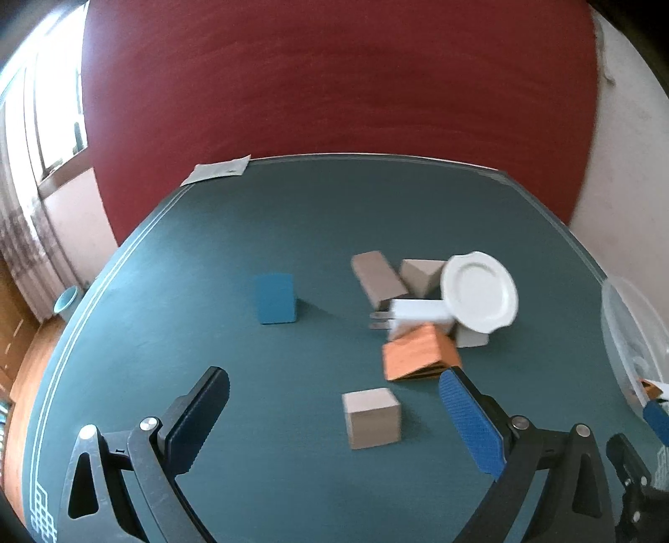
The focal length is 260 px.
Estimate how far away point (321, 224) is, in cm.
29.5
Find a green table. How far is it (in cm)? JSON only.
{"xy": [293, 234], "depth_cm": 28.1}
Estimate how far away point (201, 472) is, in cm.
11.2
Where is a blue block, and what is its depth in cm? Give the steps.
Pixel: (275, 298)
Endpoints: (273, 273), (277, 323)
Size in pixels = sqrt((277 - 273)^2 + (323 - 273)^2) = 50 px
Real size: about 3.8 cm
Distance = focal length * real size / size in pixels = 260 * 3.8 / 50 = 19.8 cm
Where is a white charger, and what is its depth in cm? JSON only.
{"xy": [418, 312], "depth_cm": 16.4}
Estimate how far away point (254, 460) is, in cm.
12.2
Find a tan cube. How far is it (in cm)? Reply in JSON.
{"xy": [371, 417], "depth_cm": 12.8}
